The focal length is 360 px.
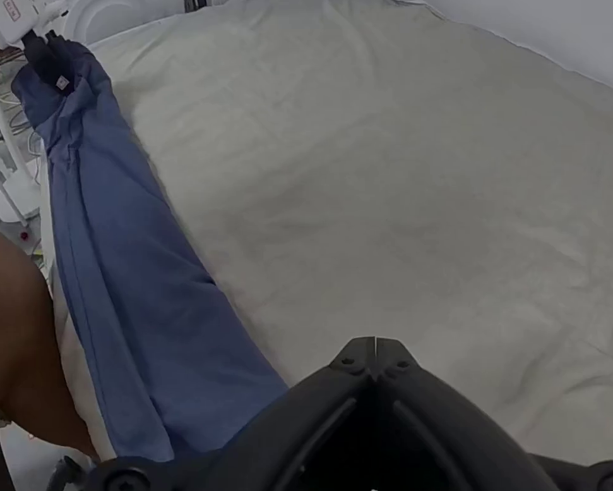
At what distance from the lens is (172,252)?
330mm

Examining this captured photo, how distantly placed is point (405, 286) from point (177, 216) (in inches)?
9.65

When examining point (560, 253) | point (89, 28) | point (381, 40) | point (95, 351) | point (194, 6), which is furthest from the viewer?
point (194, 6)

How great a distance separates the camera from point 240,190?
39.8 centimetres

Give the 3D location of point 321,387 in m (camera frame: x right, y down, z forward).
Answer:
(0.002, 0.034, 0.084)

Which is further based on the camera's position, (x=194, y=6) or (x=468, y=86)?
(x=194, y=6)

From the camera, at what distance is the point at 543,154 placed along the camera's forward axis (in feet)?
1.355

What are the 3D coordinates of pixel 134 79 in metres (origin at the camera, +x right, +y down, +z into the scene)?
(-0.360, -0.308, 0.623)

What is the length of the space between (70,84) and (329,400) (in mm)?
633

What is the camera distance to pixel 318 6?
36.43 inches

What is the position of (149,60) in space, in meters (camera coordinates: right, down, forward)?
(-0.365, -0.384, 0.684)

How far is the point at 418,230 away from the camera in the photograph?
0.344 metres

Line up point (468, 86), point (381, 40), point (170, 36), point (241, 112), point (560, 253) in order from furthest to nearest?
point (170, 36), point (381, 40), point (468, 86), point (241, 112), point (560, 253)

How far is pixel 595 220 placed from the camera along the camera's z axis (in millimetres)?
327

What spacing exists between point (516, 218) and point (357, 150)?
209mm

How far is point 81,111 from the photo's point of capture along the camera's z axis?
18.05 inches

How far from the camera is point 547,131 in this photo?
0.451 meters

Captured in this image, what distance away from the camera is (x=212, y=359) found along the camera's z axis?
0.264 m

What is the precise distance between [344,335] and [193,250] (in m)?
0.163

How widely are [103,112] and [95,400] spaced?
38.8cm

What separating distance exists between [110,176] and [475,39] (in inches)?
34.84

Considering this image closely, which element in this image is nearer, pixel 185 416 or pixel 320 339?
pixel 185 416

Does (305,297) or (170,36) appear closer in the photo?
(305,297)
